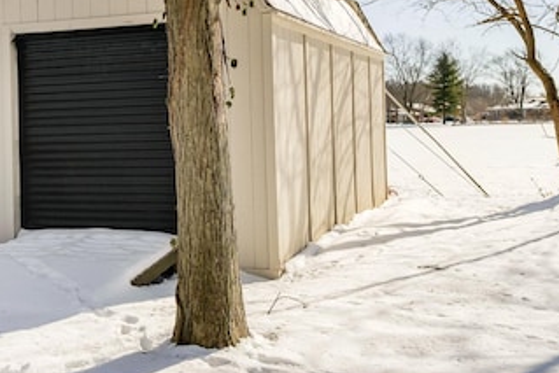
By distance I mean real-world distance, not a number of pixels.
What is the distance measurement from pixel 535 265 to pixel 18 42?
211 inches

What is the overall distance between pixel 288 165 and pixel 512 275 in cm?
206

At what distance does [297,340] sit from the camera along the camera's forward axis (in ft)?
12.6

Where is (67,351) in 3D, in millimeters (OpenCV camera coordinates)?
(-1276, 990, 3621)

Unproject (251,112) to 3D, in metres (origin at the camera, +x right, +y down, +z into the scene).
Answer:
(-0.26, -0.67, 5.52)

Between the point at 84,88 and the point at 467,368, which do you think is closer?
the point at 467,368

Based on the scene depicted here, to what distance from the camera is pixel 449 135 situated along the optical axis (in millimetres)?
36616

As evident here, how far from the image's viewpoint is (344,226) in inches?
317

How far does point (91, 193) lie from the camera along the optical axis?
19.5 feet

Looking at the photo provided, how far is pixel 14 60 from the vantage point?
589 centimetres

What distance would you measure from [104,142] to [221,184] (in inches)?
111

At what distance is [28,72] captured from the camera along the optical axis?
5.96 m

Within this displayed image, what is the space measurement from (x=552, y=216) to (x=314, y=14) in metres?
4.12

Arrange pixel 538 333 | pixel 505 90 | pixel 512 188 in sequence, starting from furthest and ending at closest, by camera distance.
pixel 505 90, pixel 512 188, pixel 538 333

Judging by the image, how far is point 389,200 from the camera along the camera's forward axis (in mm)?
11207

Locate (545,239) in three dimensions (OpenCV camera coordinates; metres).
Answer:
(2.72, 0.51, 7.00)

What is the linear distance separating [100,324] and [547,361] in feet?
8.82

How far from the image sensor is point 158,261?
16.7 ft

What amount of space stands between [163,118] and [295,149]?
4.37 ft

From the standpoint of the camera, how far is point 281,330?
4.05m

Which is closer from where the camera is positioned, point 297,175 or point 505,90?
point 297,175

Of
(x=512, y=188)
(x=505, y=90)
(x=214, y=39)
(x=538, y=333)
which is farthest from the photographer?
(x=505, y=90)

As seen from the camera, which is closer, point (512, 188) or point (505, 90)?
point (512, 188)
